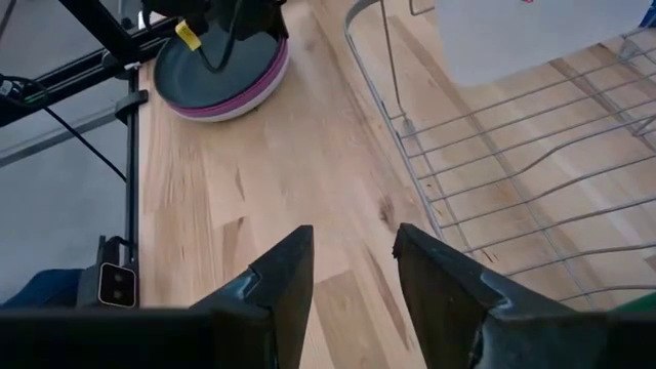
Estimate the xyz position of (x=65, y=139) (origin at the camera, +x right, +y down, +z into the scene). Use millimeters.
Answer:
(-1358, -221, 1720)

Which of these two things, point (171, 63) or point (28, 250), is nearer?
point (171, 63)

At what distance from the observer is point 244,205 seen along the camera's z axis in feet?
1.251

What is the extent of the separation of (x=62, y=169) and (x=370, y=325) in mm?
1873

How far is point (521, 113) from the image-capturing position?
0.350 meters

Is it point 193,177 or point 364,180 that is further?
point 193,177

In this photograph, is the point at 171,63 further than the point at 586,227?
Yes

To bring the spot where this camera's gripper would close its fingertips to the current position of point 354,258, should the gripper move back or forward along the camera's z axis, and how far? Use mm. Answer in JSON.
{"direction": "forward", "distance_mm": 210}

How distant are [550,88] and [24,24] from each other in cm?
344.2

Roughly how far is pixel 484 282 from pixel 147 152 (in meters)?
0.496

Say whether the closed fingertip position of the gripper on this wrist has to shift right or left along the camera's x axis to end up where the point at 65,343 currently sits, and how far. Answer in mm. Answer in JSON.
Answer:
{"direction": "left", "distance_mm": 38}

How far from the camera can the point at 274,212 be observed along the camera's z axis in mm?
367

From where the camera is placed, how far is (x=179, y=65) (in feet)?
1.615

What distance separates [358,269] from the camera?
1.031 ft

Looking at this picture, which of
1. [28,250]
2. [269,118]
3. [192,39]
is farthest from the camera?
[28,250]

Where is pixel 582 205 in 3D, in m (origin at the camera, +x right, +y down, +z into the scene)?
(0.225, 0.020, 0.291)

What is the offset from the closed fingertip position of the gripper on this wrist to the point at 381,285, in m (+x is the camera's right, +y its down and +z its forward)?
(0.040, 0.075, 0.192)

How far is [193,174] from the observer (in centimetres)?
42.5

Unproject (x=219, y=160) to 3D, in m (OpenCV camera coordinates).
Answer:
(-0.136, -0.028, 0.425)

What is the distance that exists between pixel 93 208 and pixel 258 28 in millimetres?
1448

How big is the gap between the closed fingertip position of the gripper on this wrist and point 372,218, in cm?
22.9

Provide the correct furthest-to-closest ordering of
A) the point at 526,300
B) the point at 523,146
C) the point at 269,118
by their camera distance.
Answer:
the point at 269,118 → the point at 523,146 → the point at 526,300

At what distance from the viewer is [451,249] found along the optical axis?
8.3 cm

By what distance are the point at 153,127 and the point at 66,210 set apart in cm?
133.2

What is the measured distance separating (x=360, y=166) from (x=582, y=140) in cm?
21.7

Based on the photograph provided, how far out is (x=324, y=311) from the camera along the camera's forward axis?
11.92 inches

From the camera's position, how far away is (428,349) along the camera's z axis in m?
0.089
